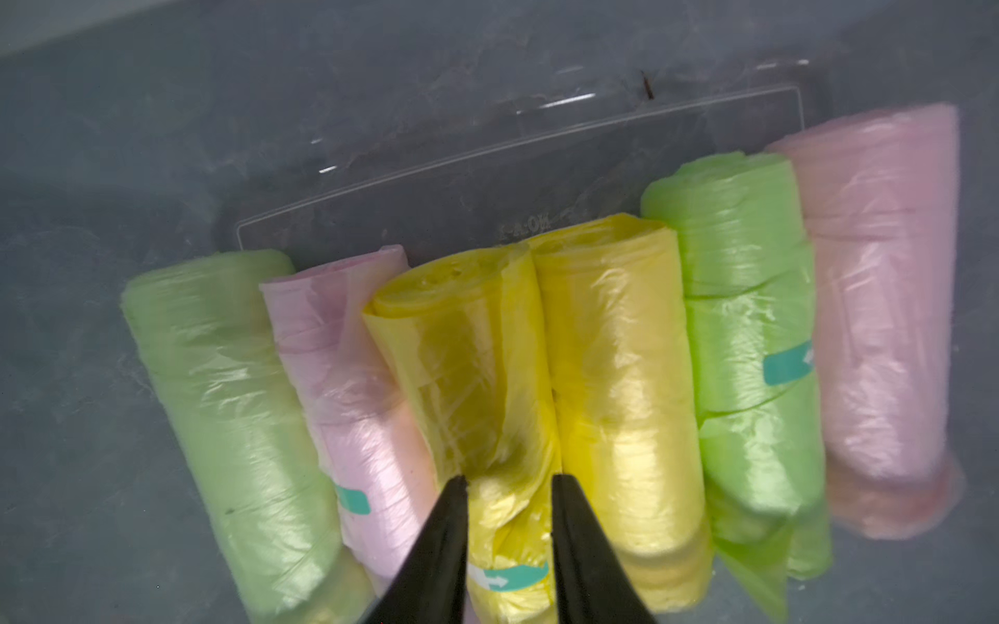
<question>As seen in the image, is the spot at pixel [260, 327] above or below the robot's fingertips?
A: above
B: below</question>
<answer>A</answer>
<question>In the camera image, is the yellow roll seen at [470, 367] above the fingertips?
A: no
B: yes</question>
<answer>B</answer>
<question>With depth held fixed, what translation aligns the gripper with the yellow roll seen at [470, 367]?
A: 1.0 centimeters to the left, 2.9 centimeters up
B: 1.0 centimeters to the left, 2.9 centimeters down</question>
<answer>A</answer>
